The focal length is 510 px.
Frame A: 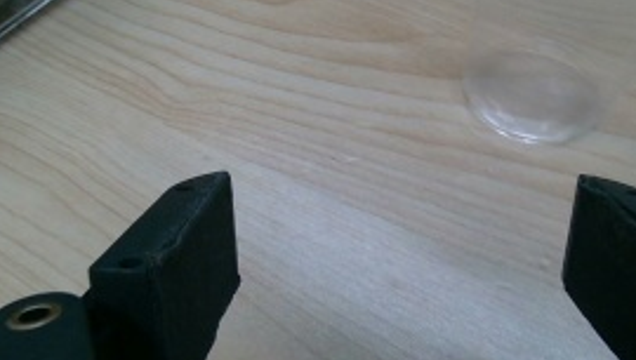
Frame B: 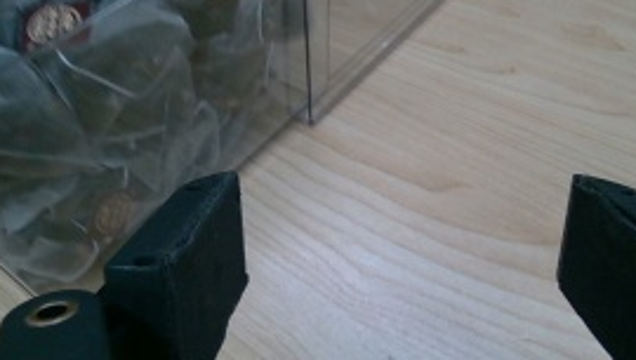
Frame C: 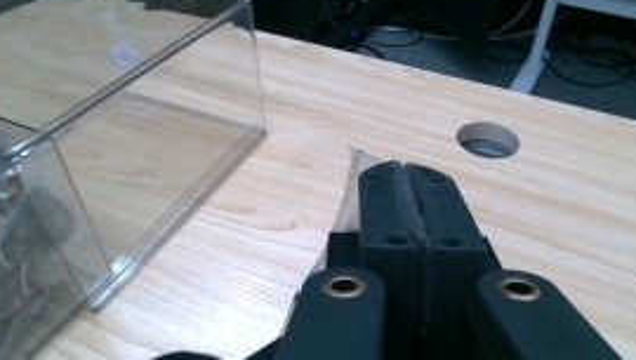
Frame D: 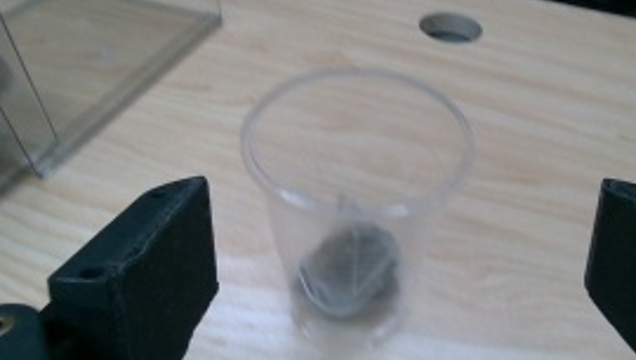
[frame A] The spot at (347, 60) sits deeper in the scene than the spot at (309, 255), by 47 millimeters.
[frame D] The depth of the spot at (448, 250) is 242 millimeters.
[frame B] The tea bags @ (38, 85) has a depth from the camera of 147 millimeters.
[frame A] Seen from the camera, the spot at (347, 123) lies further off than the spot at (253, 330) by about 40 millimeters.
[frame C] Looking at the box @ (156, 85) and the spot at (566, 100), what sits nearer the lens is the box @ (156, 85).
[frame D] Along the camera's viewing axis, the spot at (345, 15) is 409 millimeters out.
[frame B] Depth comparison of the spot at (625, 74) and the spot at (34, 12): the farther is the spot at (625, 74).
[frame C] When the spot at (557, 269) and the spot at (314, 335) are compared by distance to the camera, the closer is the spot at (314, 335).
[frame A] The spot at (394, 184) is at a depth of 155 millimeters.
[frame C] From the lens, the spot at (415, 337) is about 82 millimeters away.
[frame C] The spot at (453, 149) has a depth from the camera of 392 millimeters.
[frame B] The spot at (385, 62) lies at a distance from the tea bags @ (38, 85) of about 190 millimeters.
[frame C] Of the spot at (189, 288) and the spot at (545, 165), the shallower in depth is the spot at (189, 288).
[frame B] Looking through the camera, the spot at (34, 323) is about 67 millimeters away.
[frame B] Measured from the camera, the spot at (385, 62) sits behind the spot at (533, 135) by 41 millimeters.
